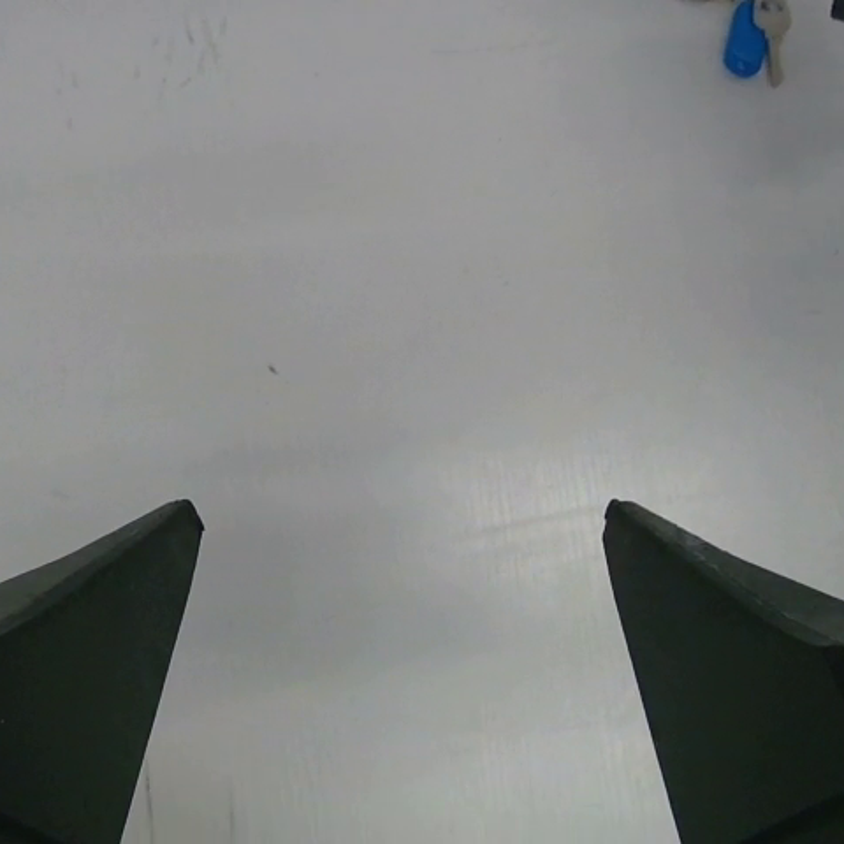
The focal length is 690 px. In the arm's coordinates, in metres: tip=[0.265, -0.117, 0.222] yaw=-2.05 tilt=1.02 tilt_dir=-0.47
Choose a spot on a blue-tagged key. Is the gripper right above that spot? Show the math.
Blue-tagged key: at (744, 53)
Going straight down, the gripper lands at: (413, 518)
Gap right in the picture: about 0.188 m
Gap up in the picture: about 0.260 m
Picture right, in the arm's axes = (cos(yaw), sin(yaw)) = (cos(-2.05), sin(-2.05)) = (-0.461, -0.887)
Picture up, in the arm's axes = (-sin(yaw), cos(yaw)) = (0.887, -0.461)
Move = gap right * picture right + gap up * picture up = 0.188 * (-0.461, -0.887) + 0.260 * (0.887, -0.461) = (0.144, -0.287) m
New position = tip + move = (0.265, -0.117) + (0.144, -0.287) = (0.409, -0.404) m
Distance to move = sqrt(0.144^2 + (-0.287)^2) = 0.321 m
Lined up (within 0.02 m)? 0.321 >= 0.02, so no
